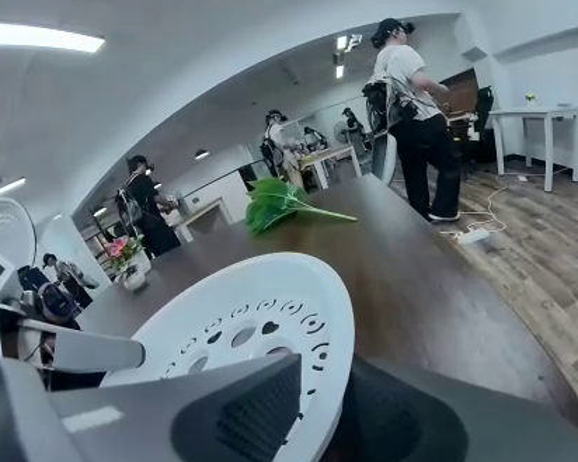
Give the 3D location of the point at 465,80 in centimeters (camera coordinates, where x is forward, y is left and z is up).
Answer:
(222.5, -254.6, 240.6)

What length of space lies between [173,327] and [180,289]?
0.712 ft

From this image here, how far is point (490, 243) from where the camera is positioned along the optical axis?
100.5 cm

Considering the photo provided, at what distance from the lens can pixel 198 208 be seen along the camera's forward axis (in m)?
2.754

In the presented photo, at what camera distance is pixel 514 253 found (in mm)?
833

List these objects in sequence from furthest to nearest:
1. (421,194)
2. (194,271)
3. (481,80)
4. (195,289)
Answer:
(481,80) → (421,194) → (194,271) → (195,289)

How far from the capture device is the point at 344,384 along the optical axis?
0.069 meters

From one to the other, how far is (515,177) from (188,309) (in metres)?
2.927

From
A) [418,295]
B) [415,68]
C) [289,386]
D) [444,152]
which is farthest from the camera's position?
[444,152]

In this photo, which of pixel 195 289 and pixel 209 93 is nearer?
pixel 195 289

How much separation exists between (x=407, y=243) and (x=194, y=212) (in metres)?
2.742

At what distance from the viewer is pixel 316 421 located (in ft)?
0.198

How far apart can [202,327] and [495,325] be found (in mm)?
222

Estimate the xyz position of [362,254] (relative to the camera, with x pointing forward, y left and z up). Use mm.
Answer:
(218, -79, -25)

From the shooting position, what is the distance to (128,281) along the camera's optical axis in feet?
1.617

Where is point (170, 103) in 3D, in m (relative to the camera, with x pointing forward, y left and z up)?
(2.680, 1.708, 1.803)

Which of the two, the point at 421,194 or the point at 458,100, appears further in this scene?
the point at 458,100

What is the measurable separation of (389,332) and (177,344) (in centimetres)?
17.5

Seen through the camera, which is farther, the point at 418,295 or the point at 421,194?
the point at 421,194

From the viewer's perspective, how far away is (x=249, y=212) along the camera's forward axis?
1.627 feet

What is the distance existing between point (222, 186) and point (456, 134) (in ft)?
10.837

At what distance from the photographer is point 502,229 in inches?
40.91

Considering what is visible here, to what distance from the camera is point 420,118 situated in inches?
43.74
